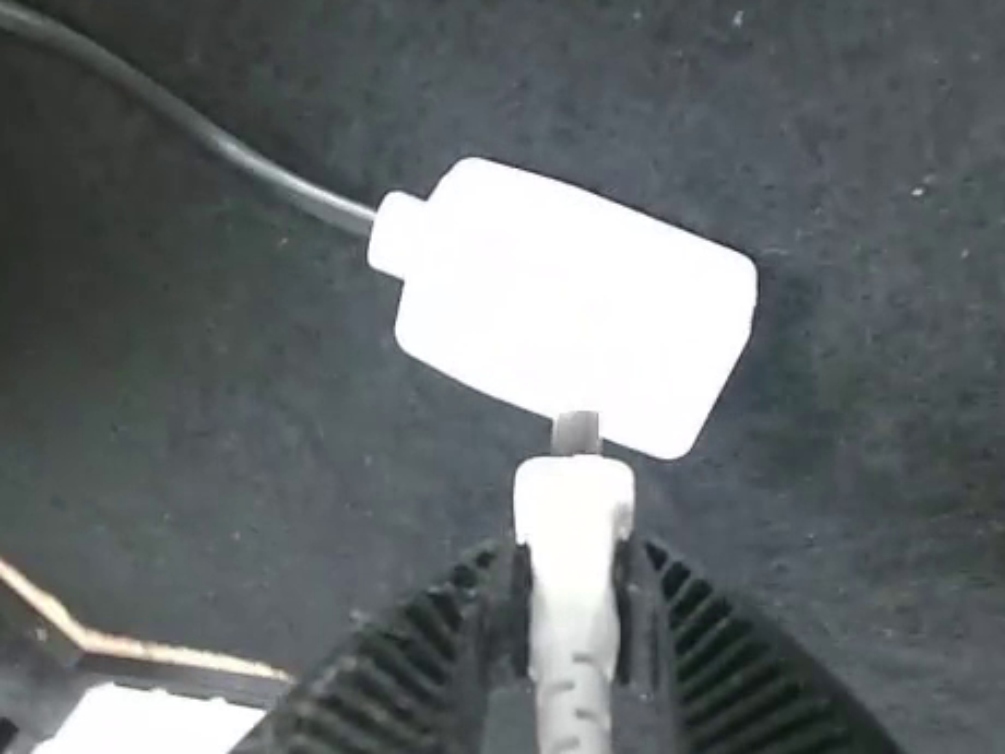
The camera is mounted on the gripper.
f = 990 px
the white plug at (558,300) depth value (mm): 145
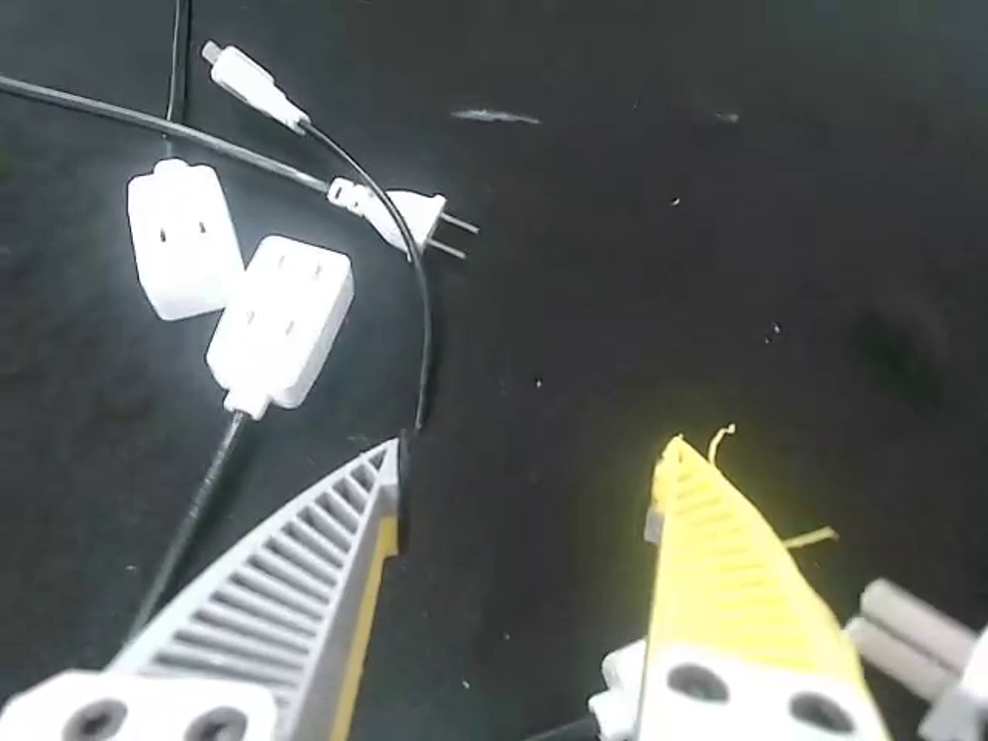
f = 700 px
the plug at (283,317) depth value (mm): 206
